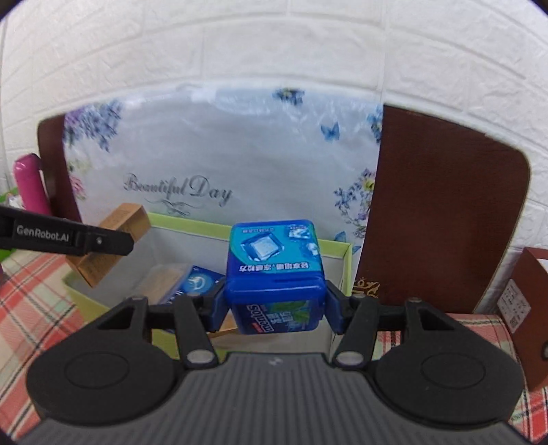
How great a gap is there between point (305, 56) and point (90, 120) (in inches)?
12.61

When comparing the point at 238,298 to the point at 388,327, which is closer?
the point at 388,327

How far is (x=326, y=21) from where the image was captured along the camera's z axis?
0.655 feet

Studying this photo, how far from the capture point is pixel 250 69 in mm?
242

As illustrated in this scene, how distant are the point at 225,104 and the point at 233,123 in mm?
23

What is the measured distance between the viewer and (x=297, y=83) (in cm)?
23.9

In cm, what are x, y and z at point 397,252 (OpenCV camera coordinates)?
(14.4, 3.6, 27.1)

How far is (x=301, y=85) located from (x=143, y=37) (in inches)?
9.06

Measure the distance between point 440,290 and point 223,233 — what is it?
29.4cm

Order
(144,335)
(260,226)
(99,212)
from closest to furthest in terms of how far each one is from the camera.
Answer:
(144,335) < (260,226) < (99,212)

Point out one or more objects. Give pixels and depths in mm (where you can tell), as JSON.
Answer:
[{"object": "pink bottle", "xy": [29, 181]}, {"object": "green box", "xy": [337, 246], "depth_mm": 275}, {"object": "blue packet", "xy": [197, 280], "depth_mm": 312}, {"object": "tan carton", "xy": [136, 223], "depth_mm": 194}, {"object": "brown box", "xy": [527, 304]}]

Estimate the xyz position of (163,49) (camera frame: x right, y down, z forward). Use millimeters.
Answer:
(-141, -219, 247)

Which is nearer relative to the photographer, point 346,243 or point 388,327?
point 388,327

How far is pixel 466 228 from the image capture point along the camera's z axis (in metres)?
0.235

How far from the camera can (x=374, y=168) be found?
23.8 centimetres

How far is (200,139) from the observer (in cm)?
26.7

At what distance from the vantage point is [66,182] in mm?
363

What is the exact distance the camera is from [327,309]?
0.375 feet
